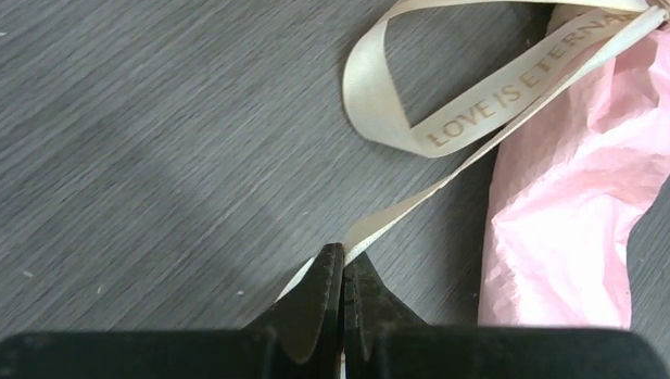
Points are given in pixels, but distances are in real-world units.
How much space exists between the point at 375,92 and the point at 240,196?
0.258ft

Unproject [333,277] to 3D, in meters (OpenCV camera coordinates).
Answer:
(0.000, 0.021, 0.113)

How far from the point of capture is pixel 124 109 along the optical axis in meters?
0.189

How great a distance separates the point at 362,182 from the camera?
0.225 m

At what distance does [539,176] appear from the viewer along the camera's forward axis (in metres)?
0.214

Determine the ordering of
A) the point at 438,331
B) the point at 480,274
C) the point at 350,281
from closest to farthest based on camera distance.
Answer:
the point at 438,331 → the point at 350,281 → the point at 480,274

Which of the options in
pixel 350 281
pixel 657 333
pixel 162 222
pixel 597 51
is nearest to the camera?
pixel 350 281

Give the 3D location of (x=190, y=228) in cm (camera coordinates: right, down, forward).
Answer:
(-6.0, 1.6, 19.6)

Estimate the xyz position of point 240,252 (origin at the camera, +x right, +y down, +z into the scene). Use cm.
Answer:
(-4.0, 2.7, 20.2)

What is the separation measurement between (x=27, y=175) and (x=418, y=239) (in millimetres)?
169

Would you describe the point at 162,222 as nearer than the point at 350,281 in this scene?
No

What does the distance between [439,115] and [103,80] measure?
0.152 metres

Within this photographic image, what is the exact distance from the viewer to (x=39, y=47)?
18.0cm

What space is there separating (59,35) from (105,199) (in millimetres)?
65

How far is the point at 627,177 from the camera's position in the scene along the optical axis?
0.750 feet

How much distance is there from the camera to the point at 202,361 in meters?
0.033

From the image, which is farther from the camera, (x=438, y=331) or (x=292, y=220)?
(x=292, y=220)

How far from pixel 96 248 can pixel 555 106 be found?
0.211 m

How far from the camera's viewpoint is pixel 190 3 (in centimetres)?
20.0

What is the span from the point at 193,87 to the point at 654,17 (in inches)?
8.47

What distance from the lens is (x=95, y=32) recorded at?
0.613 ft

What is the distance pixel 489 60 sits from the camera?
0.255 metres

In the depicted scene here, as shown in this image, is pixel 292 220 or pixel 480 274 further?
pixel 480 274
